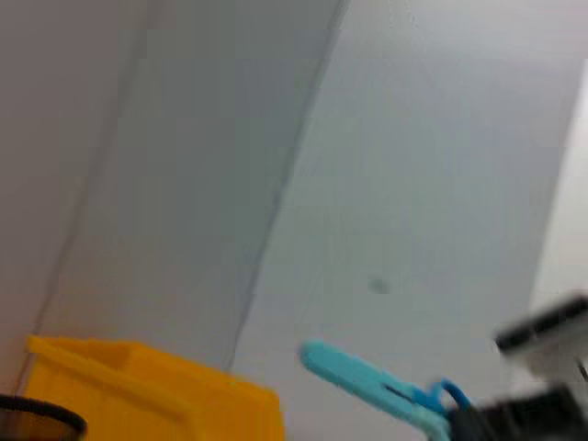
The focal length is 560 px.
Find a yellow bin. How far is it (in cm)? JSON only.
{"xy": [133, 390], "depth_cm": 44.0}
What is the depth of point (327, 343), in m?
0.83
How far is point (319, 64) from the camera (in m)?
0.92
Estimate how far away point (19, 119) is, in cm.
46.1
